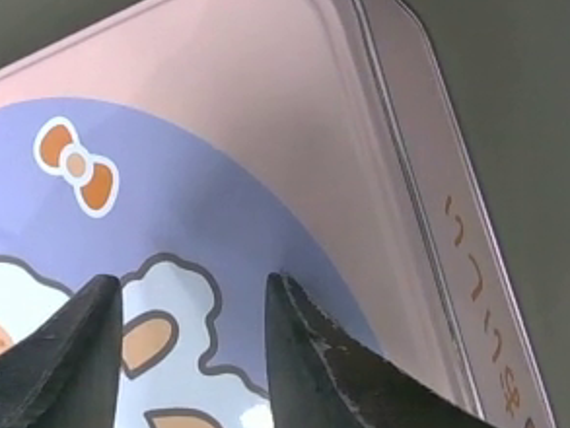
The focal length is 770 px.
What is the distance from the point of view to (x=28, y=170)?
6.97 inches

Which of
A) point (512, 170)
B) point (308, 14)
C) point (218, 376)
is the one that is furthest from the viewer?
point (512, 170)

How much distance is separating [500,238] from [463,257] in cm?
3.1

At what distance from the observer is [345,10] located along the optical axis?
14.1 cm

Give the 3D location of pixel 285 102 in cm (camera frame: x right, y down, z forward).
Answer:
(0.0, -2.1, 14.6)

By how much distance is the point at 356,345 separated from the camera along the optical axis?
0.108 metres

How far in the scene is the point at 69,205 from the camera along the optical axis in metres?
0.175

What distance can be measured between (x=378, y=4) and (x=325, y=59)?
0.139 feet

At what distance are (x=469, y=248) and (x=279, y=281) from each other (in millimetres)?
54

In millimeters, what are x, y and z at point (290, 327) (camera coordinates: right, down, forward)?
(1, 17, 119)

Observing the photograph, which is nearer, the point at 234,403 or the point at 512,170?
the point at 234,403

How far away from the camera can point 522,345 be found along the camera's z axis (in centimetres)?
19.4

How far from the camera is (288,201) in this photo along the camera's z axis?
150mm

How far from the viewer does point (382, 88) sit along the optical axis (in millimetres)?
143

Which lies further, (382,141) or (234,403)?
(234,403)

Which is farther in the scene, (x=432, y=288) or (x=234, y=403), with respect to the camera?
(x=234, y=403)

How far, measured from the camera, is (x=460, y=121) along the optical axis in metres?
0.192

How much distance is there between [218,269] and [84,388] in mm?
63

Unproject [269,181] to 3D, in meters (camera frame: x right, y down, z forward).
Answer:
(-0.003, -0.006, 0.151)

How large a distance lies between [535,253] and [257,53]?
9.1 centimetres

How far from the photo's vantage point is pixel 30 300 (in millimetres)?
187

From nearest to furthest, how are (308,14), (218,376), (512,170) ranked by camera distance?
1. (308,14)
2. (218,376)
3. (512,170)
